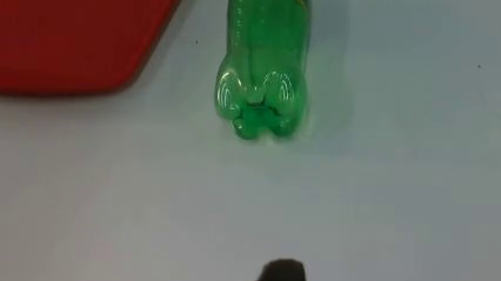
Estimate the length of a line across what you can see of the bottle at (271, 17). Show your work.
Actual size ≈ 5.9 cm
Edges: (227, 15), (309, 19)
Size in the image = √((309 − 227)² + (19 − 15)²) = 82 px
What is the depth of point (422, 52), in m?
0.541
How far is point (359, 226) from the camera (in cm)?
44.7
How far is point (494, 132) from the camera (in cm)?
48.8
